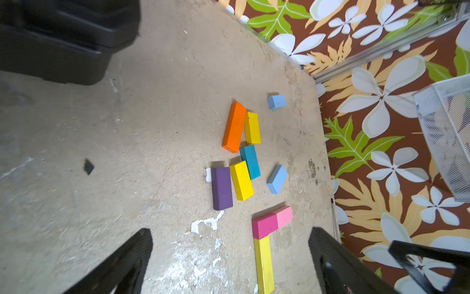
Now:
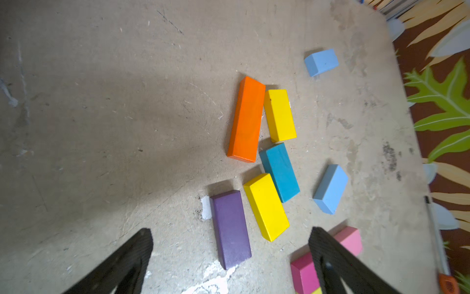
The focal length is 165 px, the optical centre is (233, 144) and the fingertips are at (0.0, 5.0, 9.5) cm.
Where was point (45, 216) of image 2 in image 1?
[126, 159]
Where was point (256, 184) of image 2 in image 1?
[238, 165]
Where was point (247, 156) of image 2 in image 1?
[234, 147]
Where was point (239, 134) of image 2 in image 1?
[230, 133]
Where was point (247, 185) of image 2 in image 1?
[233, 165]
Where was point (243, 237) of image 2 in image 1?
[230, 194]
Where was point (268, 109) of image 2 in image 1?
[246, 123]
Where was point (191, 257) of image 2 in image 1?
[199, 202]
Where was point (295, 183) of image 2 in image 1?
[258, 170]
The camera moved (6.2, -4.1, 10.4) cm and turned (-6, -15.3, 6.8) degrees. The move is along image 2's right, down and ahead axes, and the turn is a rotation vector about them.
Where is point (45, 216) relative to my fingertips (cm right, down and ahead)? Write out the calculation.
Match in image 1: (126, 159)
Lens distortion: small
With the camera's turn undone = (126, 159) rotated by (6, 15.3, -6.8) degrees = (182, 149)
Disparity in x = 182 − 45 = 137 px
Pixels from centre = 182 − 233 = -51 px
Depth = (focal length × move right − pixels from centre × move ahead) ÷ disparity = (165 × 6.2 − (-51) × 10.4) ÷ 137 = (1023 − (-530.4)) ÷ 137 = 1553.4 ÷ 137 = 11.3 cm
Right of the camera ≈ -12.9 cm
Down from the camera ≈ 4.6 cm
From the fingertips = (right, down, depth) − fingertips = (-12.9, 4.6, 11.3) − (0.0, 5.0, 9.5) = (-12.9, -0.4, 1.8) cm
Between the fingers? no
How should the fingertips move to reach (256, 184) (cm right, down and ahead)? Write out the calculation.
Match in image 1: (238, 165)
Lens distortion: small
With the camera's turn undone = (238, 165) rotated by (6, 15.3, -6.8) degrees = (285, 145)
Disparity in y = 145 − 184 = -39 px
Pixels from centre = 145 − 144 = 1 px
Depth = (focal length × move down − pixels from centre × move ahead) ÷ disparity = (165 × (-4.1) − 1 × 10.4) ÷ (-39) = (-676.5 − 10.4) ÷ (-39) = -686.9 ÷ (-39) = 17.6 cm
Right of the camera ≈ 2.4 cm
Down from the camera ≈ 4.0 cm
From the fingertips = (right, down, depth) − fingertips = (2.4, 4.0, 17.6) − (0.0, 5.0, 9.5) = (2.4, -1.0, 8.1) cm
Between the fingers? no
